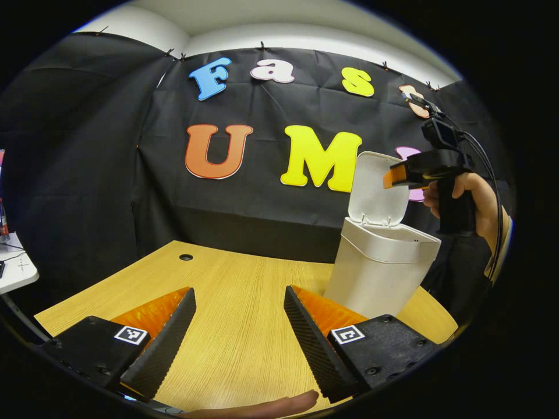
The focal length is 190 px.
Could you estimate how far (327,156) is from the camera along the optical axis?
0.736 m

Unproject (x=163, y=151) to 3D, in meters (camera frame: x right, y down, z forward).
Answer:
(-0.493, -0.301, 0.662)

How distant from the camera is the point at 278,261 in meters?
0.708

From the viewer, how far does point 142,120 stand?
61.1 cm

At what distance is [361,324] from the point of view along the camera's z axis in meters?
0.076

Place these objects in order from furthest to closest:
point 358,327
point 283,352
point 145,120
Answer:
point 145,120, point 283,352, point 358,327

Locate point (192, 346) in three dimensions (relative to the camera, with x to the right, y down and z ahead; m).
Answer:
(-0.146, 0.296, 0.230)

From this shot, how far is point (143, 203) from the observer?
675 mm

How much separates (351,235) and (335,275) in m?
0.126

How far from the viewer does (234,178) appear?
0.717 metres

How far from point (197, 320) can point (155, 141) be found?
81.7 centimetres

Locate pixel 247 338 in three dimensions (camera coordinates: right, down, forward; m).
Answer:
(-0.050, 0.297, 0.288)

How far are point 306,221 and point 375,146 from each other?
1.659 ft

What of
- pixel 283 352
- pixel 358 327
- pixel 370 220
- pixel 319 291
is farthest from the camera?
pixel 319 291

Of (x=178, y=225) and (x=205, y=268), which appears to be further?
(x=178, y=225)

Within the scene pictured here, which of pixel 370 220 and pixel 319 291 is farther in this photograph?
pixel 319 291

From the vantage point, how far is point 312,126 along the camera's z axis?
72.1 centimetres

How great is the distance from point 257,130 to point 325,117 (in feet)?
1.029

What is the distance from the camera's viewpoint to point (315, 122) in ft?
2.355

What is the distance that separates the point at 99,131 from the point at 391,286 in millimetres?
1056

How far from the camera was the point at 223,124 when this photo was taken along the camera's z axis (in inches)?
27.19

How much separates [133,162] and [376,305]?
1023 mm
